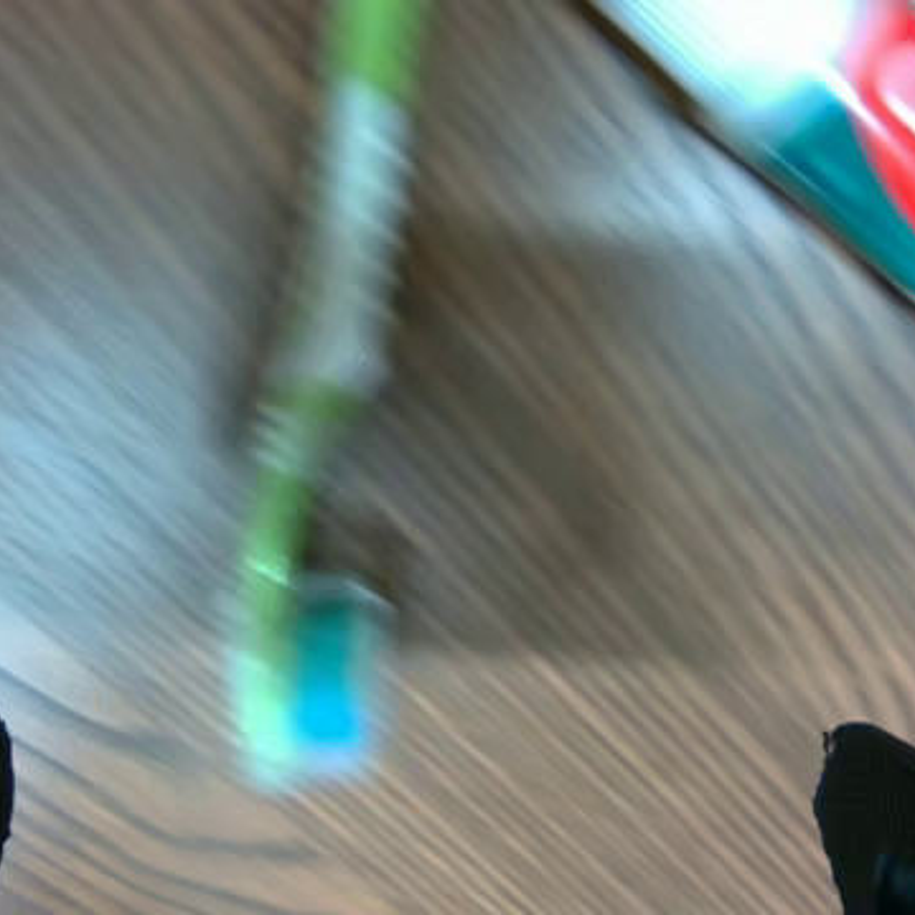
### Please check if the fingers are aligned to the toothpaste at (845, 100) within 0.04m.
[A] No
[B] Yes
[A]

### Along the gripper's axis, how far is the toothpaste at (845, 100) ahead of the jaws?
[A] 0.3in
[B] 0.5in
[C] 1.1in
[C]

